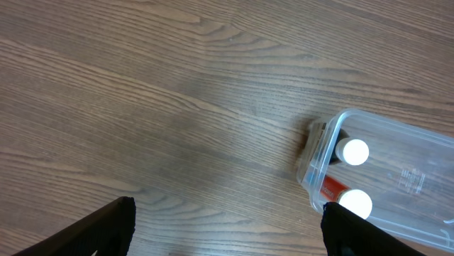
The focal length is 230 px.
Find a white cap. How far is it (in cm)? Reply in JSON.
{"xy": [352, 148], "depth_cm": 25.7}
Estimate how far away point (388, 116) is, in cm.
37.5
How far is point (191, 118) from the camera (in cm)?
36.4
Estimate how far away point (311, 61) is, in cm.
36.7
